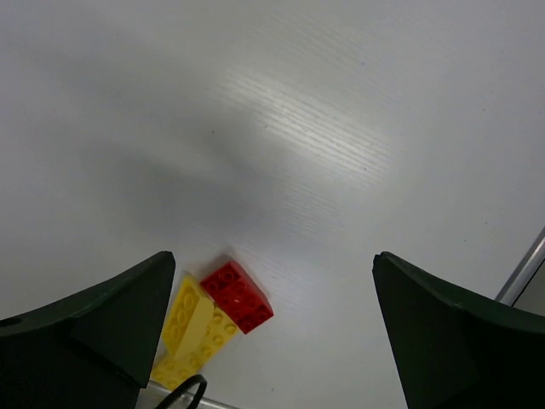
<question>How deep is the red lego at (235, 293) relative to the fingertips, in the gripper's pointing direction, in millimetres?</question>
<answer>47 millimetres ahead.</answer>
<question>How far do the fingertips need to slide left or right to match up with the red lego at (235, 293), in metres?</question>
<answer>For the red lego at (235, 293): 0.032 metres left.</answer>
